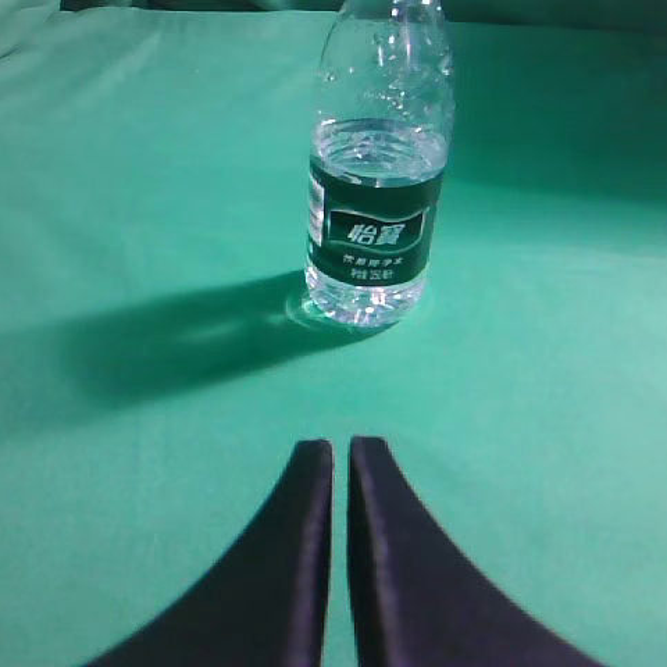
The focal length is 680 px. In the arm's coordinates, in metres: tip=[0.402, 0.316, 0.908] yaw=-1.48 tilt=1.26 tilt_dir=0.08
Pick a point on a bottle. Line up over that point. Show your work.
Bottle: at (385, 104)
Going straight down, the gripper lands: below the image
Offset right in the image ≈ 0.017 m
Offset up in the image ≈ 0.186 m
Image right, in the arm's axes = (cos(yaw), sin(yaw)) = (cos(-1.48), sin(-1.48)) = (0.091, -0.996)
Image up, in the arm's axes = (-sin(yaw), cos(yaw)) = (0.996, 0.091)
Move = offset right * image right + offset up * image up = 0.017 * (0.091, -0.996) + 0.186 * (0.996, 0.091) = (0.187, 0.000) m
Goal = tip + move = (0.402, 0.316) + (0.187, 0.000) = (0.589, 0.316) m
Length of the move = sqrt(0.187^2 + 0.000^2) = 0.187 m
Lined up before the move (within 0.02 m)? 0.187 >= 0.02, so no
